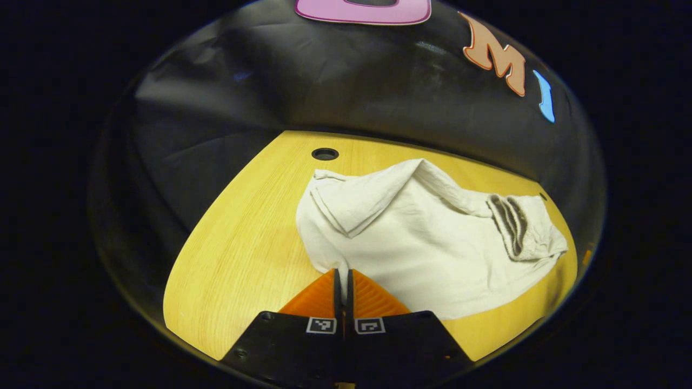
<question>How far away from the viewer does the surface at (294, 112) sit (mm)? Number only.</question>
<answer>340</answer>
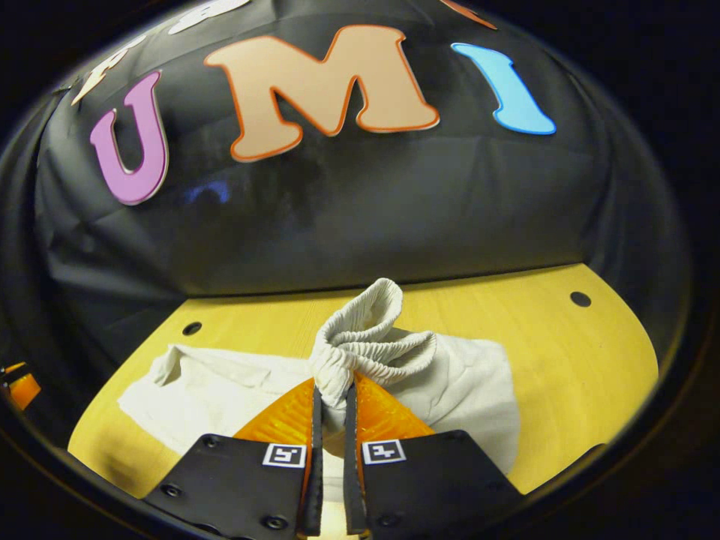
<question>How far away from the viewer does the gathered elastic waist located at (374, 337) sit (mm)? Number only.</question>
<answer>158</answer>
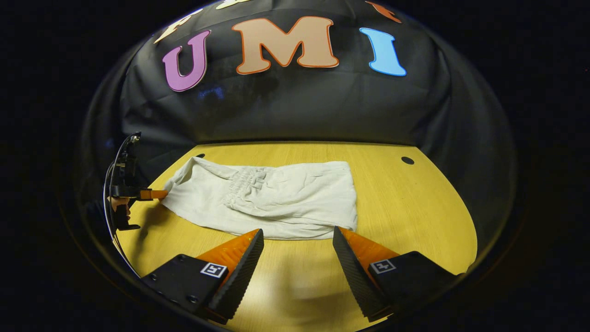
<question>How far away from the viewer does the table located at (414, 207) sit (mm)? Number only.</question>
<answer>267</answer>
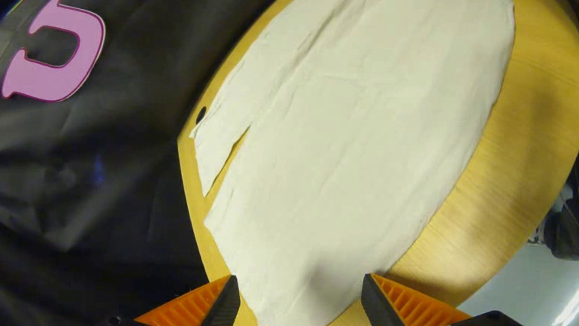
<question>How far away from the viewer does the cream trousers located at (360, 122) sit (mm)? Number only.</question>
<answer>183</answer>
